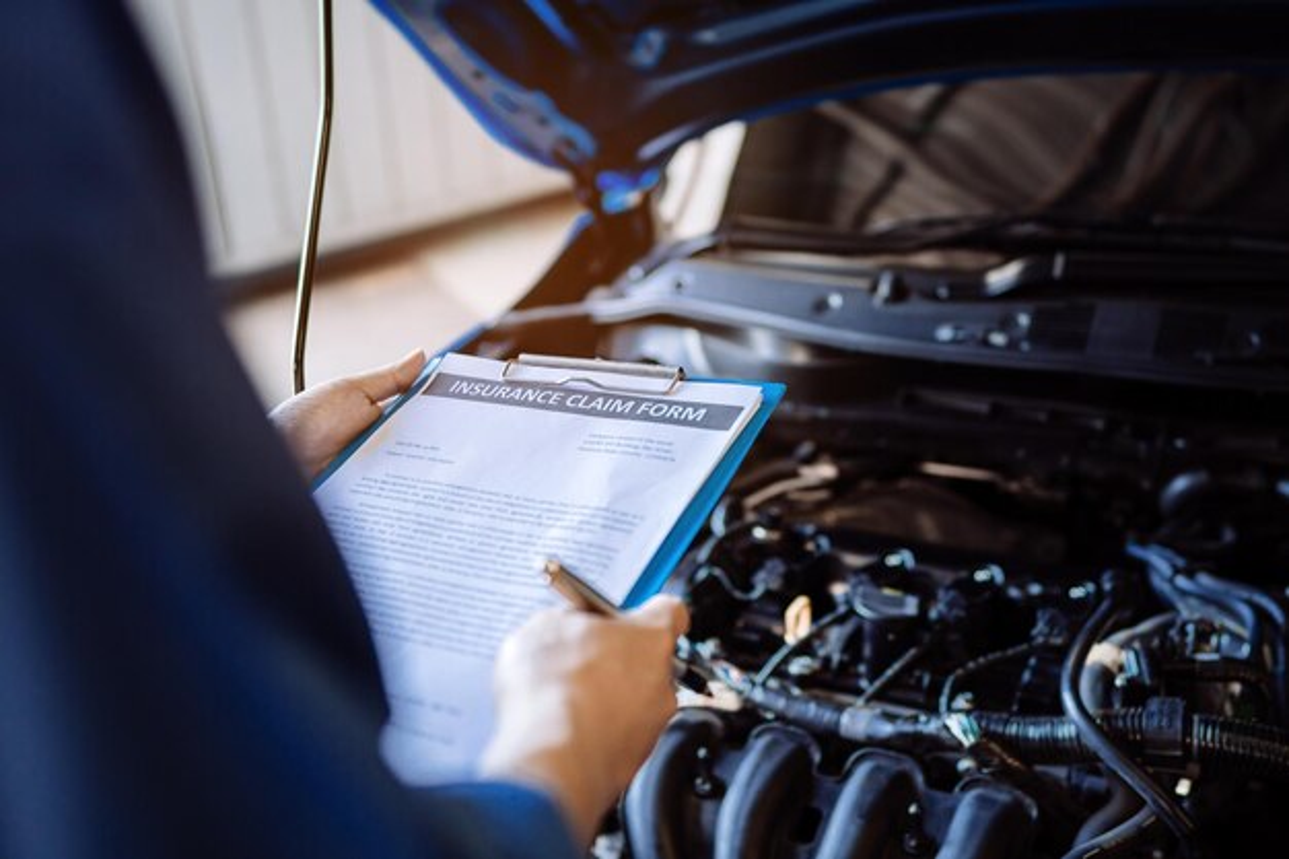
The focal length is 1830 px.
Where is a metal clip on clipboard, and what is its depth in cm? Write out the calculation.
Pixel: (600, 365)
Edge pixels: (505, 365), (684, 380)
Span in pixels = sqrt((684 - 505)^2 + (380 - 365)^2) = 180 px
Real span: about 11.7 cm
Distance from the camera = focal length * real span / span in pixels = 1830 * 11.7 / 180 = 119.0 cm
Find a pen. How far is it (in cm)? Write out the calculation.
Pixel: (610, 610)
Edge pixels: (544, 563), (707, 691)
Span in pixels = sqrt((707 - 544)^2 + (691 - 563)^2) = 207 px
Real span: about 11.1 cm
Distance from the camera = focal length * real span / span in pixels = 1830 * 11.1 / 207 = 98.1 cm
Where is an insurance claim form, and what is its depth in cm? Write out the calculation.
Pixel: (505, 520)
Edge pixels: (377, 656), (682, 384)
Span in pixels = sqrt((682 - 377)^2 + (656 - 384)^2) = 409 px
Real span: about 24.2 cm
Distance from the camera = focal length * real span / span in pixels = 1830 * 24.2 / 409 = 108.3 cm
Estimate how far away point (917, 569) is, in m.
1.487
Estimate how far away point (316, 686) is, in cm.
79.5
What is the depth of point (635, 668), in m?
0.959
